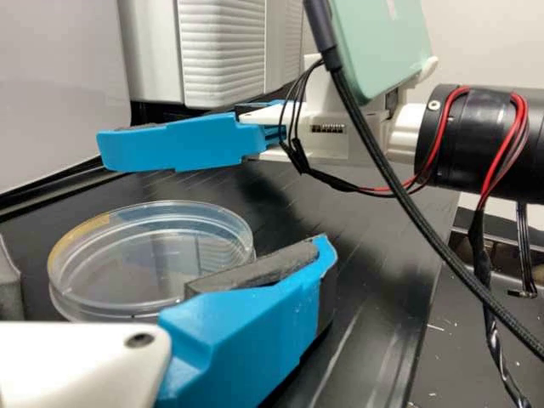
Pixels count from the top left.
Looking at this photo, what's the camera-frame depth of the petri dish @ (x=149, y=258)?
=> 19 centimeters
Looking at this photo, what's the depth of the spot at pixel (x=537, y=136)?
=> 17 centimeters
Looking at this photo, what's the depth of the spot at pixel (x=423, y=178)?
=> 20 centimeters
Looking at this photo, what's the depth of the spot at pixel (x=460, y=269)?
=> 15 centimeters
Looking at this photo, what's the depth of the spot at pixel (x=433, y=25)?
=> 59 centimeters
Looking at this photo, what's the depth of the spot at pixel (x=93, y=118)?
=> 34 centimeters
